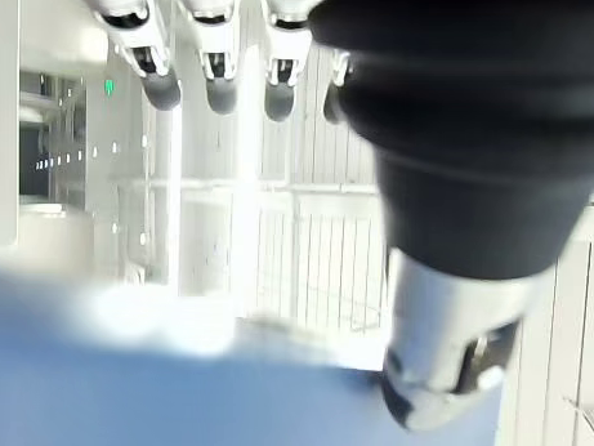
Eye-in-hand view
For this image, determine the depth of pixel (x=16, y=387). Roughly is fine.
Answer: 60mm.
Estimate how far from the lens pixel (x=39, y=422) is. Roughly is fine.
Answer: 62mm.
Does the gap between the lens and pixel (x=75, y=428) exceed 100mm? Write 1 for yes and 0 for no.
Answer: 0
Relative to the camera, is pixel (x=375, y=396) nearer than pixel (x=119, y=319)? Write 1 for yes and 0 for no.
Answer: 0
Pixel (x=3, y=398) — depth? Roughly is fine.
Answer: 59mm.
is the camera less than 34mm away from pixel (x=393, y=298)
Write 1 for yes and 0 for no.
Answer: 0
